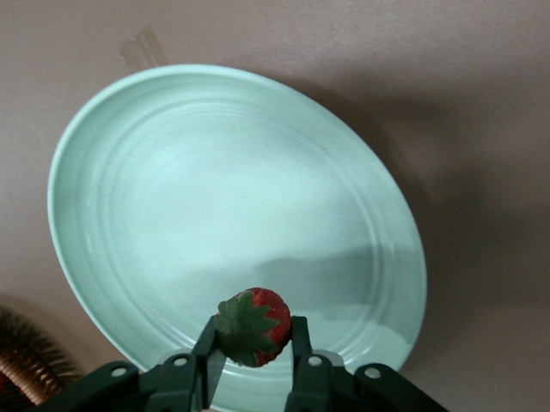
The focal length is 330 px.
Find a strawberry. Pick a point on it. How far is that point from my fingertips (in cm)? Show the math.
Where the fingertips would meet: at (256, 335), depth: about 16.4 cm
Strawberry: at (254, 325), depth: about 13.7 cm
Ahead = object depth - fingertip depth = 13.7 - 16.4 = -2.7 cm
Right of the fingertips: about 0.1 cm
Down from the fingertips: about -1.4 cm
Distance = sqrt(ahead^2 + right^2 + down^2) = sqrt((-2.7)^2 + 0.1^2 + (-1.4)^2) = 3.0 cm
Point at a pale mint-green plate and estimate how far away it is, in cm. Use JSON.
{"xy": [215, 172], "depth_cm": 16.7}
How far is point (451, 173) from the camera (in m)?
0.140
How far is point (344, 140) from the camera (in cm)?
12.9
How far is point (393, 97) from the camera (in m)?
0.135
